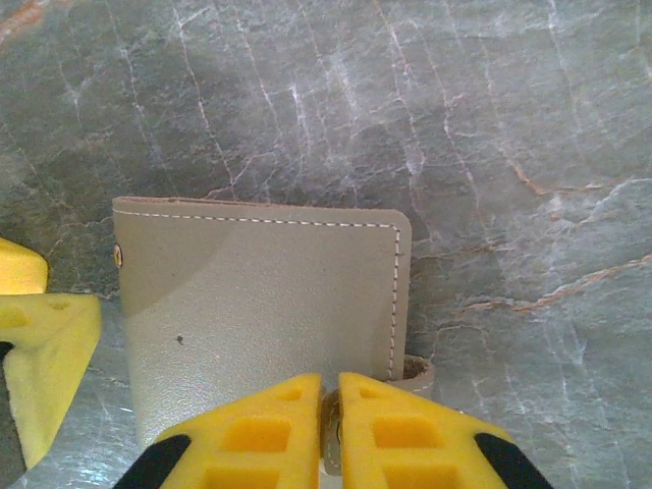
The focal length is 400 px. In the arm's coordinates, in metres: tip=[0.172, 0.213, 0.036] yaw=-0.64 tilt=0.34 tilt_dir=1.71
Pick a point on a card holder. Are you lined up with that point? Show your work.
Card holder: pixel (265, 295)
Spot straight below the gripper: (351, 345)
Gap right in the picture ≈ -0.017 m
Gap up in the picture ≈ 0.021 m
Picture right, in the arm's axes = (cos(yaw), sin(yaw)) = (cos(-0.64), sin(-0.64)) = (0.802, -0.597)
Picture up, in the arm's axes = (-sin(yaw), cos(yaw)) = (0.597, 0.802)
Move = gap right · picture right + gap up · picture up = -0.017 · (0.802, -0.597) + 0.021 · (0.597, 0.802) = (-0.001, 0.027) m
New position = tip + move = (0.172, 0.213) + (-0.001, 0.027) = (0.171, 0.240) m
Length of the move = √((-0.001)² + 0.027²) = 0.027 m
Lined up (within 0.02 m)? 0.027 ≥ 0.02, so no
